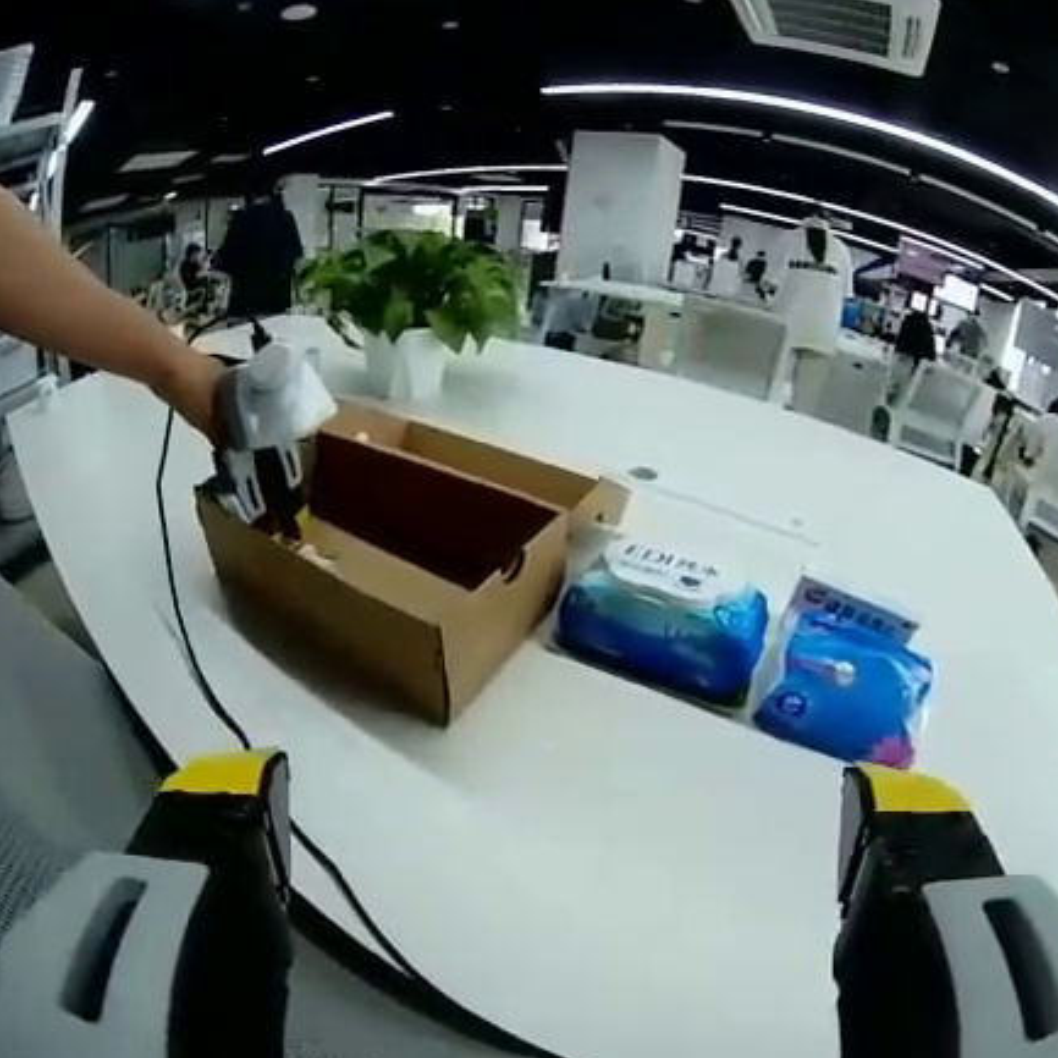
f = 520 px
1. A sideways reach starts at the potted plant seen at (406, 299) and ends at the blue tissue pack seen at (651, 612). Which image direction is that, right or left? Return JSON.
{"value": "right"}
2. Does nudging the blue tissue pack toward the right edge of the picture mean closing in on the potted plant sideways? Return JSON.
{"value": "no"}
